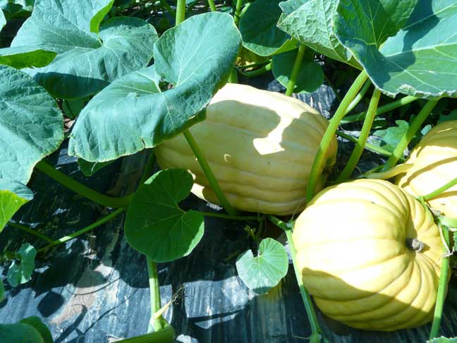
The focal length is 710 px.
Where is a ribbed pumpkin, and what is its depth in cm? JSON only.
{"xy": [254, 149], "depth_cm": 133.5}
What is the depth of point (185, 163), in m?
1.379
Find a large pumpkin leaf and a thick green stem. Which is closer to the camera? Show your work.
Large pumpkin leaf: pixel (146, 98), depth ~ 111.5 cm
Thick green stem: pixel (331, 134), depth ~ 123.9 cm
Comparison: 111.5 < 123.9
Answer: large pumpkin leaf
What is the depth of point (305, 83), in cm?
158.2
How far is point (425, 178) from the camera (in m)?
1.303
